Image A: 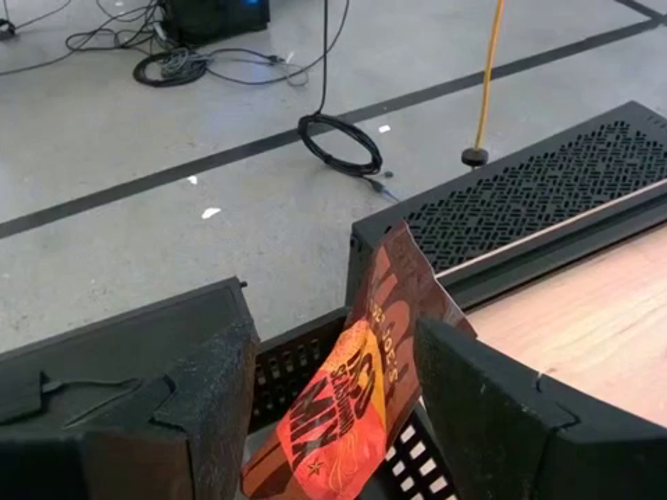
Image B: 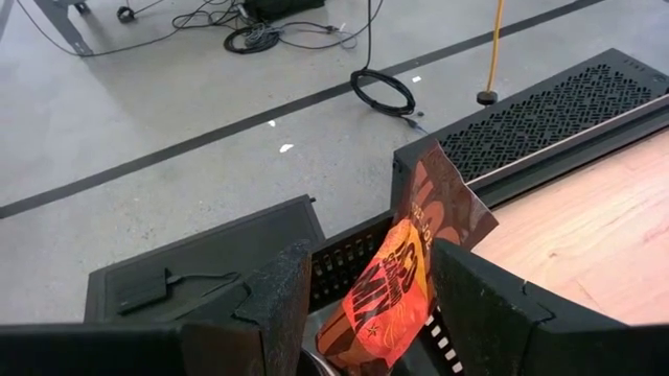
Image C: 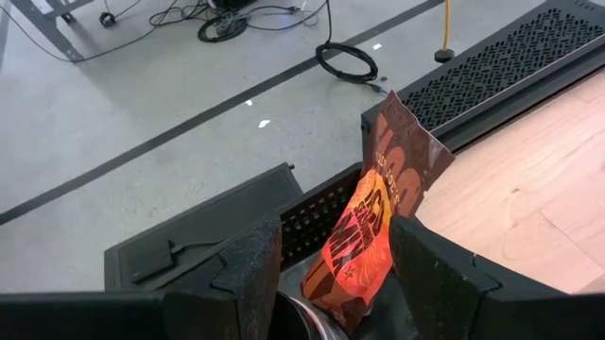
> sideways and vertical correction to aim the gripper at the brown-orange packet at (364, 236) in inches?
1 to the right; 1 down
